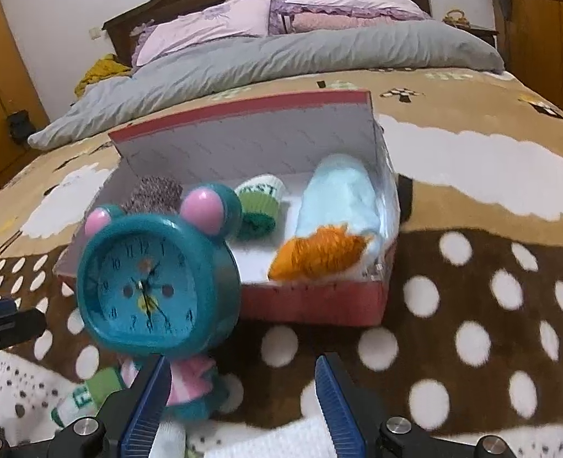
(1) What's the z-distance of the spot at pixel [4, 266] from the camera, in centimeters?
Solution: That's 39.0 centimeters.
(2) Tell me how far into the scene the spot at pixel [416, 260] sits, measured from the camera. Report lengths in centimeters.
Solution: The spot at pixel [416, 260] sits about 23.7 centimeters away.
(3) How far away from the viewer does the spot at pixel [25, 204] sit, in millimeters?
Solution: The camera is 617 millimeters from the spot at pixel [25, 204].
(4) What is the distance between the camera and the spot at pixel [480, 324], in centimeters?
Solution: The spot at pixel [480, 324] sits about 19.1 centimeters away.
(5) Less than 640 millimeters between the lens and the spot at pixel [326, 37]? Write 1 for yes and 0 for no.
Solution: 0
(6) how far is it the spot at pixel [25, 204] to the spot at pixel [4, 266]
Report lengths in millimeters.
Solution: Best guess: 300 millimeters.
